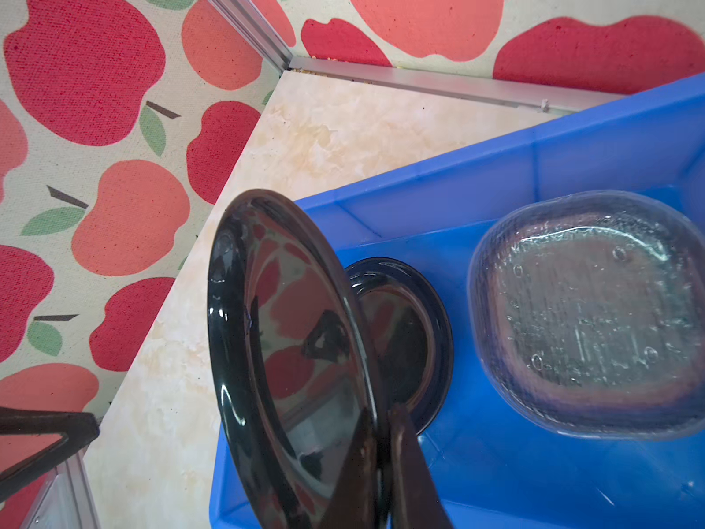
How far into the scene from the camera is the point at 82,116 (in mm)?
431

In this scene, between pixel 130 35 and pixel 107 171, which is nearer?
pixel 130 35

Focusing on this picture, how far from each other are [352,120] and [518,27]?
0.212 metres

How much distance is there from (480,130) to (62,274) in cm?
61.4

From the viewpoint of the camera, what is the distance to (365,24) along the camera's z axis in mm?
366

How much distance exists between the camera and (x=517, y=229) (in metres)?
0.213

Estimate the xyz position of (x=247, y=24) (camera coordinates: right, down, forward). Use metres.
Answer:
(-0.170, -0.369, 0.491)

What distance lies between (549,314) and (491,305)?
40 mm

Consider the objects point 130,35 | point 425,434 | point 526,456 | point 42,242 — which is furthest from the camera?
point 42,242

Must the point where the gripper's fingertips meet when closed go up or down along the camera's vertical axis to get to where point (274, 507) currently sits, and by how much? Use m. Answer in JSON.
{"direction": "down", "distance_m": 0.061}

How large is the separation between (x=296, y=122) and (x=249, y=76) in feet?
0.582

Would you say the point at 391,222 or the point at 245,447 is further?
the point at 391,222

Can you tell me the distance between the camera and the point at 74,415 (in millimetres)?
189

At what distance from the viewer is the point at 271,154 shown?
18.77 inches

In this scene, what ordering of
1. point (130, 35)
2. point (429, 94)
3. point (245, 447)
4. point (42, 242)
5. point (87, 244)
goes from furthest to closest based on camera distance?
point (87, 244) → point (42, 242) → point (130, 35) → point (429, 94) → point (245, 447)

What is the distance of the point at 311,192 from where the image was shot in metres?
0.407

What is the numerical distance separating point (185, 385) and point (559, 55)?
587mm

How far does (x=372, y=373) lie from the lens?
0.084 meters

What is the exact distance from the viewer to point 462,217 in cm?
25.5

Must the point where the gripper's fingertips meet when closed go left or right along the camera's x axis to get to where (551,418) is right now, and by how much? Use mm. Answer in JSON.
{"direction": "right", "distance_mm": 121}

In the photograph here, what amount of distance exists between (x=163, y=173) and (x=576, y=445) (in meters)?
0.628

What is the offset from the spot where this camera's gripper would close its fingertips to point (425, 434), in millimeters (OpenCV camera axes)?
(56, 90, 159)

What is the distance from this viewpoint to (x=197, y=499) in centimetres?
39.1

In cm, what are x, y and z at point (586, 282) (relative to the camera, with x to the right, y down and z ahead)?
(16.7, 1.2, 19.5)

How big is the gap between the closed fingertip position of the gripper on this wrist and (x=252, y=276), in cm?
10.1

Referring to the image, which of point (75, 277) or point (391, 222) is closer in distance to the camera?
point (391, 222)

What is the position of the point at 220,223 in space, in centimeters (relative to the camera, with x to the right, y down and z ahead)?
(-6.6, -2.0, 15.7)
